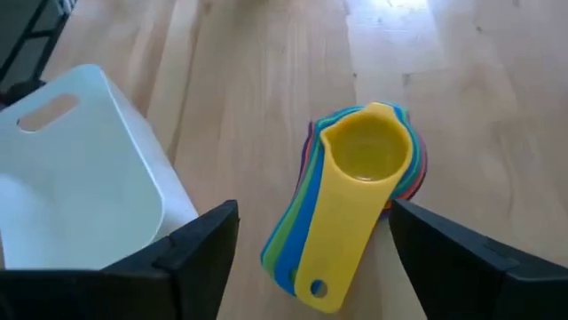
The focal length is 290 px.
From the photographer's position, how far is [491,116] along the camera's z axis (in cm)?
25.2

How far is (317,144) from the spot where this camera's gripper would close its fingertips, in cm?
8.6

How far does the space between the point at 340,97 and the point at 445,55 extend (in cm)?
11.4

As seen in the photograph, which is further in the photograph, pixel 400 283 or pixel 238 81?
pixel 238 81

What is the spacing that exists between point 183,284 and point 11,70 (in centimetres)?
51.7

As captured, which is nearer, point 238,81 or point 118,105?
point 118,105

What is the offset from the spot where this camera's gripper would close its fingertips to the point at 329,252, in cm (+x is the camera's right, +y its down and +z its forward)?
(1.5, 3.4, 5.7)

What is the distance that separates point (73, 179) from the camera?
11.66 inches

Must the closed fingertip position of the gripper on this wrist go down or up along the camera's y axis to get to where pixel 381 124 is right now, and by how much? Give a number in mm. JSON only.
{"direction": "up", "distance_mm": 43}

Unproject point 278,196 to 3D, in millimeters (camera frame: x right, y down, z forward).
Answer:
(-6, 31, 255)

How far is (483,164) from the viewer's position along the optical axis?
23.5 centimetres

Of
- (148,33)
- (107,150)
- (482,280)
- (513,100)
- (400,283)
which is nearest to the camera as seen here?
(482,280)

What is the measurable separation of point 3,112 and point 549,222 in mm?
453

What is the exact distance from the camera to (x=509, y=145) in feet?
0.780

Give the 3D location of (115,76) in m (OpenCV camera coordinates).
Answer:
(-0.217, -0.108, 0.364)

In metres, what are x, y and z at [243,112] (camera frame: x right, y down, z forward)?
(-0.044, -0.051, 0.302)

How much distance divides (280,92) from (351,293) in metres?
0.202

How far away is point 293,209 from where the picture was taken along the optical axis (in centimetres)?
18.2

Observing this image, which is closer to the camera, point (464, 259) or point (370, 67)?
point (464, 259)

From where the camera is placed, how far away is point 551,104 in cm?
24.6

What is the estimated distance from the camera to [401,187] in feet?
0.586

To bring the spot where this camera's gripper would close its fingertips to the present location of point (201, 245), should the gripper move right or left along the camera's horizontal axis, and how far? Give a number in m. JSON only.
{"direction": "left", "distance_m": 0.031}

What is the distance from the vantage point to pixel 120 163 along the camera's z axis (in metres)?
0.298

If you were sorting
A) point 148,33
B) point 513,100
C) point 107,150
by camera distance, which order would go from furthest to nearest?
point 148,33 → point 107,150 → point 513,100

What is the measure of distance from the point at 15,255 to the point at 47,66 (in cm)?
30.4

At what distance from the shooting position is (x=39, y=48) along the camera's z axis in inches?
16.48

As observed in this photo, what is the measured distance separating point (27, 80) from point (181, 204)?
346 millimetres
